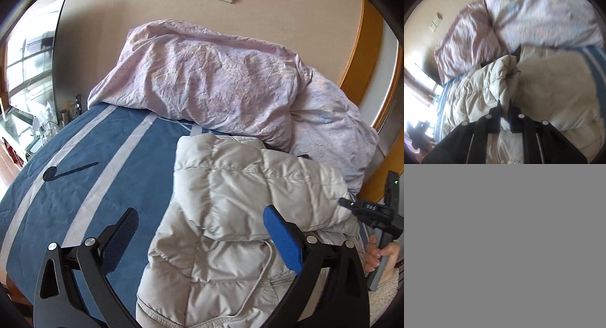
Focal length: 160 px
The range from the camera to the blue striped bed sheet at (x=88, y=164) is 0.232 m.
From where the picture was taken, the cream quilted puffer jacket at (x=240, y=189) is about 0.210 m away.
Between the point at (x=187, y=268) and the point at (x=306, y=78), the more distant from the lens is the point at (x=306, y=78).
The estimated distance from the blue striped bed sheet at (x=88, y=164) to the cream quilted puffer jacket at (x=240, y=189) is 0.265 m.
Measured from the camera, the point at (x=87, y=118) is 0.320 m away.
